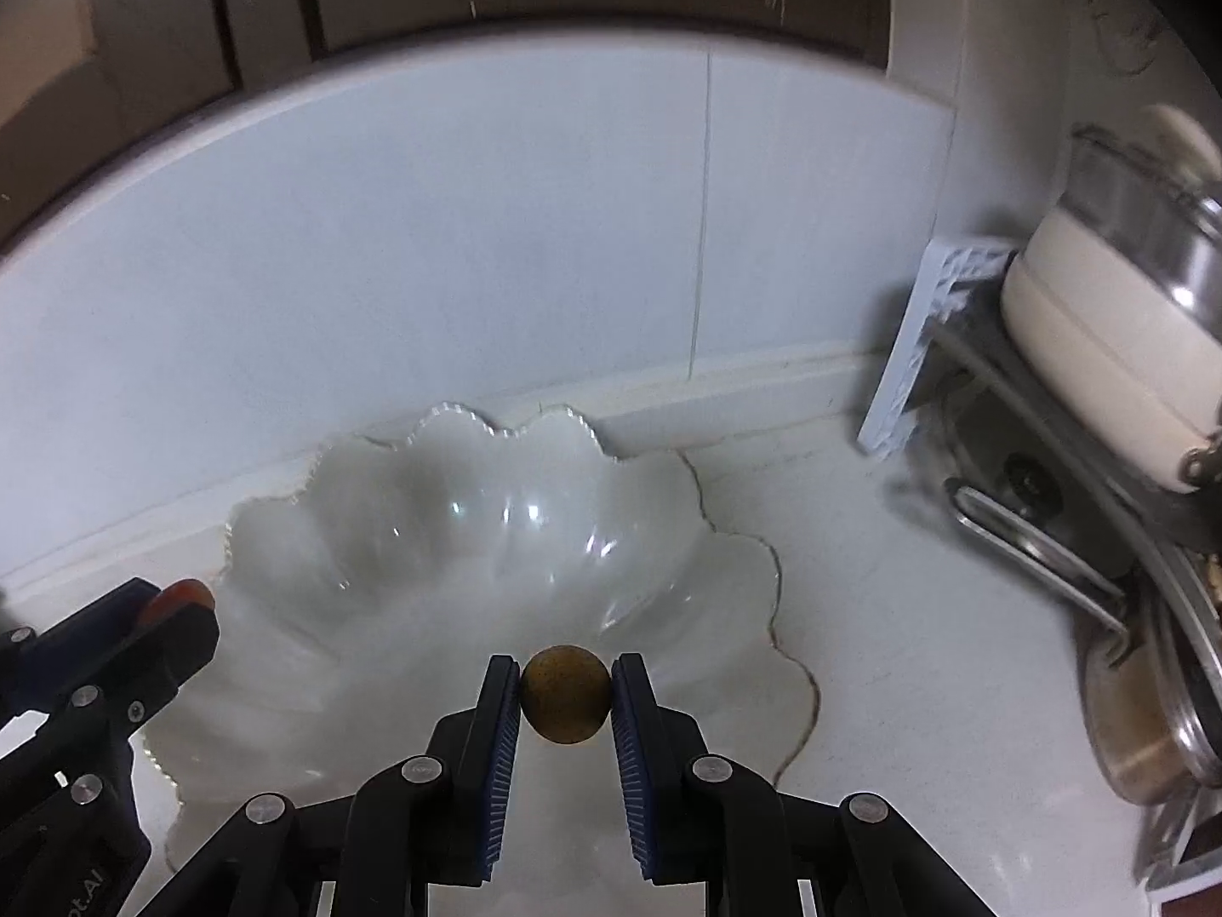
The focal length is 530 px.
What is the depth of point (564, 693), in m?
0.11
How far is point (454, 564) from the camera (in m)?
0.28
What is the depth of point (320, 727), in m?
0.23
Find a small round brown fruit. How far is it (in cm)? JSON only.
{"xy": [564, 694], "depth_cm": 11.0}
